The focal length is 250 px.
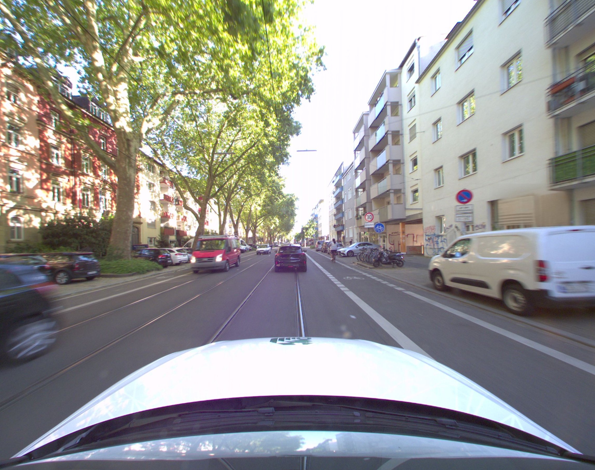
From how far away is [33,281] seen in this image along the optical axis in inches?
138

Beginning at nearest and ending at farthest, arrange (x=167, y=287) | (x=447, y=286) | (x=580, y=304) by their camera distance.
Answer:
(x=580, y=304), (x=447, y=286), (x=167, y=287)

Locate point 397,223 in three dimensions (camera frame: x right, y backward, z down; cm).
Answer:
(1094, -2842, -121)

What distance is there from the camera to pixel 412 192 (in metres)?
23.5

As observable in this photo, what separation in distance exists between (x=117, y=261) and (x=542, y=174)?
2128 cm

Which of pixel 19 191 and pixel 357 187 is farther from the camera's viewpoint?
pixel 357 187

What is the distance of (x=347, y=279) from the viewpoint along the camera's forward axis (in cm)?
1078

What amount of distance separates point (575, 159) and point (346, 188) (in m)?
40.5

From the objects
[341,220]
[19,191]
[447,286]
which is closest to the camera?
[447,286]

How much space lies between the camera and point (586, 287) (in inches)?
192

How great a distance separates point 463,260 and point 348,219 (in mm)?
41525

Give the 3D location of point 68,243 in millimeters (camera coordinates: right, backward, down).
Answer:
(-19640, -20735, 683)

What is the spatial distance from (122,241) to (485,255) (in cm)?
1716

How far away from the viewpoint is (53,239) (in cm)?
1987

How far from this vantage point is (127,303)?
255 inches

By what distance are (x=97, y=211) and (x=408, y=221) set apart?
32338 millimetres

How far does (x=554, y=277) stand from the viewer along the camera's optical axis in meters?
4.99

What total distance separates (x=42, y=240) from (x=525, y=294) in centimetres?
3044

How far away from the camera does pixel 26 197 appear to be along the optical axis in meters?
19.4

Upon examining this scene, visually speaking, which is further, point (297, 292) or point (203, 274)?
point (203, 274)

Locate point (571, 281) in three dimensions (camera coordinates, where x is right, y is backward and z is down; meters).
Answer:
(5.16, -4.98, 0.88)

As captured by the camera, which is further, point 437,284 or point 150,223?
point 150,223

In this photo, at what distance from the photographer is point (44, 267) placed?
3752 millimetres
